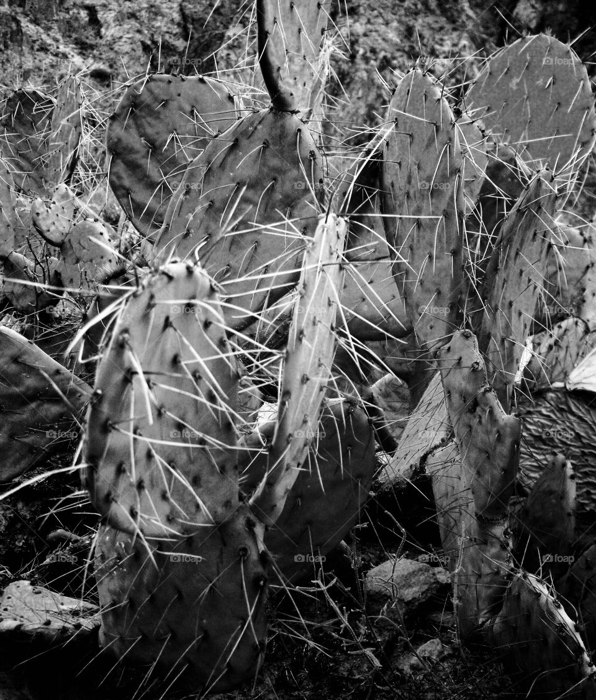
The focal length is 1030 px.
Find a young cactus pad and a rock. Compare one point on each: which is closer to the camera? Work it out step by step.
Young cactus pad: pixel (165, 409), depth ≈ 67.5 cm
Rock: pixel (402, 587), depth ≈ 90.8 cm
Compare the depths: 67.5 < 90.8
Answer: young cactus pad
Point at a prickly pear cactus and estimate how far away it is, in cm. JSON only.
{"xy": [305, 365], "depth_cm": 69.3}
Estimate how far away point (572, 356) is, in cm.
114.7
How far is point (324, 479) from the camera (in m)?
0.80
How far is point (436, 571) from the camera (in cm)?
93.8
